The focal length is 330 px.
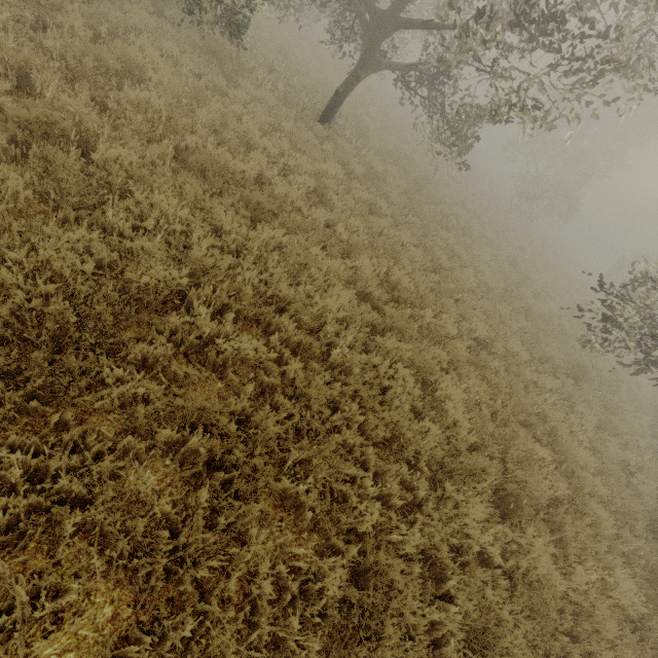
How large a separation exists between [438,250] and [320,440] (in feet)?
27.6

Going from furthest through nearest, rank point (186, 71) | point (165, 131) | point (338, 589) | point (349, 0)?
1. point (349, 0)
2. point (186, 71)
3. point (165, 131)
4. point (338, 589)

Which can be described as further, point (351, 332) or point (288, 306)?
point (351, 332)

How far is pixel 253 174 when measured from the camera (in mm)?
6020

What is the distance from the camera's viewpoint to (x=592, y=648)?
4.04 metres

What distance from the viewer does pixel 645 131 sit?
90.2 feet

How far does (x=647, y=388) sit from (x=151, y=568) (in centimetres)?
2091

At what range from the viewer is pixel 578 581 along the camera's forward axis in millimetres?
4586

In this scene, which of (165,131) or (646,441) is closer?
(165,131)

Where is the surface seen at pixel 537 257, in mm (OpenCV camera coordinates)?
(14050, -4822, 22203)

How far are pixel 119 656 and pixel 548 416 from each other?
8091 mm

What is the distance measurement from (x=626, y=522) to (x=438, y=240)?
831 cm

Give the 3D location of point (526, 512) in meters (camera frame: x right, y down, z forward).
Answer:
(2.91, 2.70, 4.83)

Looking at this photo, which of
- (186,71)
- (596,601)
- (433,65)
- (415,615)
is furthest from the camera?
(433,65)

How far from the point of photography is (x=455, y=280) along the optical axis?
9266mm

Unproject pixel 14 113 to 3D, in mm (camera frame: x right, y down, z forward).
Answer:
(-3548, -2433, 3717)

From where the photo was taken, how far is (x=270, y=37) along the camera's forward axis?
624 inches

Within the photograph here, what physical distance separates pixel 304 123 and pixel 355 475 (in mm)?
10341

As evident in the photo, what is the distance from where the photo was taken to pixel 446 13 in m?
11.9

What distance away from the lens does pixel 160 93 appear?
18.3 feet

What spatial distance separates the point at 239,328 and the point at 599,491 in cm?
732

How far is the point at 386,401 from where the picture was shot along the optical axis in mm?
4832

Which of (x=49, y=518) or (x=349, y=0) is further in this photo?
(x=349, y=0)
